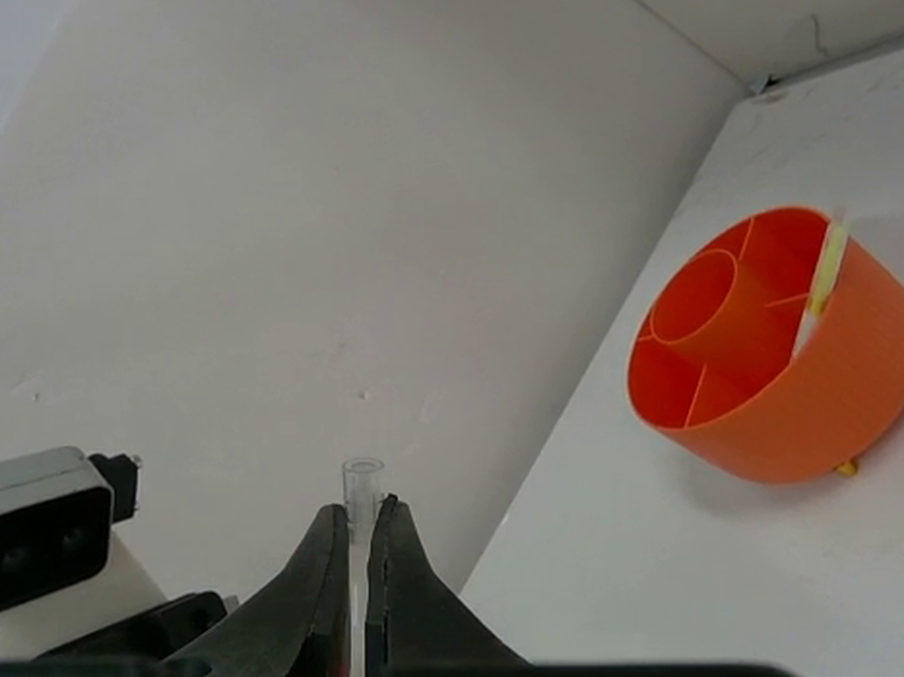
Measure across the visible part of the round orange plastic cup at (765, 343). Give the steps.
True span ~ 15.2 cm
Opposite edges: (680, 272), (878, 437)
Span in pixels = sqrt((878 - 680)**2 + (437 - 272)**2) = 258 px
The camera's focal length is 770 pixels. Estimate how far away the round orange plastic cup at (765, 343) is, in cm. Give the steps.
Depth = focal length * true span / span in pixels = 770 * 15.2 / 258 = 45.4 cm
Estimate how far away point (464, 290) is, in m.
0.727
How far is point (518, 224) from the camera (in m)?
0.730
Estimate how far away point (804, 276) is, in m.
0.468
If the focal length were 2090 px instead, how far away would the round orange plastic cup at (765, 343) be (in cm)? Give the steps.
Depth = focal length * true span / span in pixels = 2090 * 15.2 / 258 = 123.1 cm
